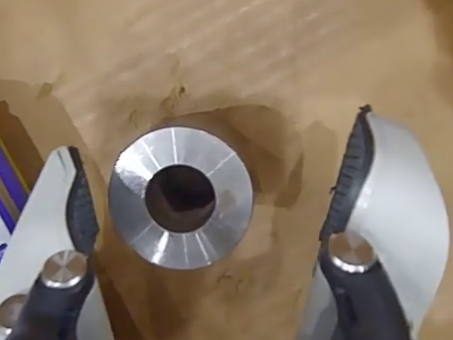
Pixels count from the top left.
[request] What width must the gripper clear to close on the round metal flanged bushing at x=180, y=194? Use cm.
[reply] 3.7 cm
